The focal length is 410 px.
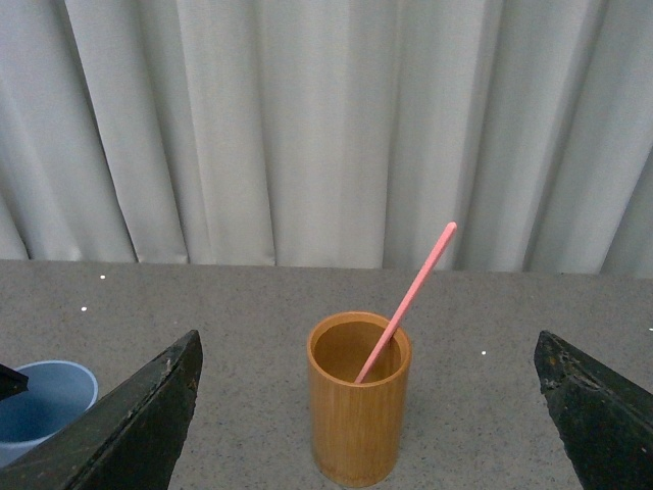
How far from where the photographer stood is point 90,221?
61.5cm

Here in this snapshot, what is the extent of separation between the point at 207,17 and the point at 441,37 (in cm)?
28.0

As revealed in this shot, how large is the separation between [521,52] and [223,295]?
0.516 m

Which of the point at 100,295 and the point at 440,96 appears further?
the point at 100,295

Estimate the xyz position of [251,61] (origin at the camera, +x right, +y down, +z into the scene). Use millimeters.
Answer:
(-93, -232, 499)

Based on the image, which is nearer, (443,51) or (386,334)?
(386,334)

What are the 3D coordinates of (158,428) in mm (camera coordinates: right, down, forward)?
(-33, 35, 79)

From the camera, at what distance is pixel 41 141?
55.0cm

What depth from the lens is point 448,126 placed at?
54.4 centimetres

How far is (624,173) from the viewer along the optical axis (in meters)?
0.562

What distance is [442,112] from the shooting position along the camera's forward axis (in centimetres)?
53.9

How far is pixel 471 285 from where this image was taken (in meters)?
0.601

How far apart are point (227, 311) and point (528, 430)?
37.8cm

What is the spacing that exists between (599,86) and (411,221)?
31.0 cm

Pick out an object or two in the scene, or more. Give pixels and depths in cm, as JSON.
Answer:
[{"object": "chopstick", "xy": [408, 300], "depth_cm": 32.2}, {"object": "curtain", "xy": [307, 123], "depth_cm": 54.3}, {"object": "holder", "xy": [357, 419], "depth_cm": 29.9}]

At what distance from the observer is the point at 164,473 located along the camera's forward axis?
8.2cm

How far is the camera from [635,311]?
1.796 ft

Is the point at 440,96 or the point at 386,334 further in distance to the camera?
the point at 440,96
